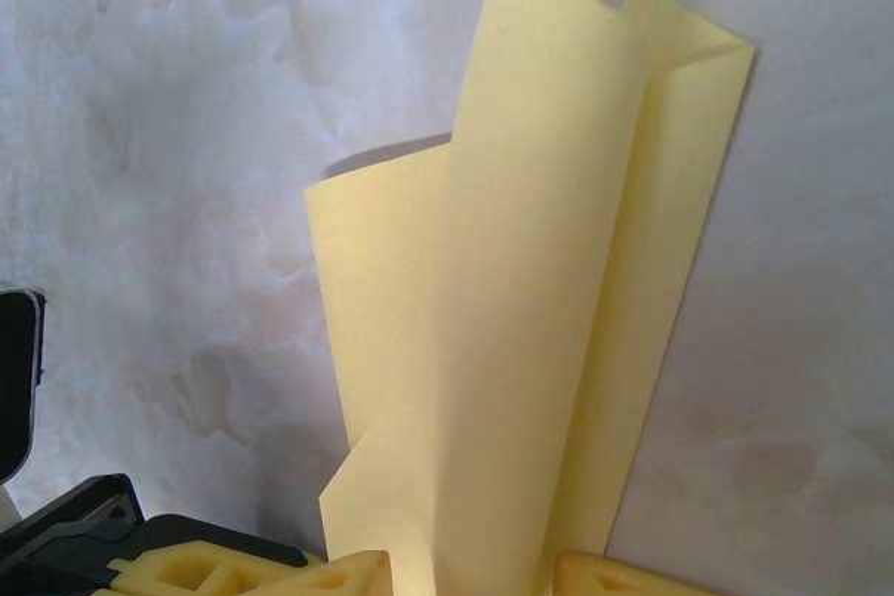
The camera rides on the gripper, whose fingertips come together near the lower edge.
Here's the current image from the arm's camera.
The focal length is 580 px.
Is the gripper lined up with the paper seen at (x=505, y=266) to within 0.82 inches? No
Please report the distance between the lens and the paper seen at (x=505, y=266). Report lengths in inches. A rough figure will do. 3
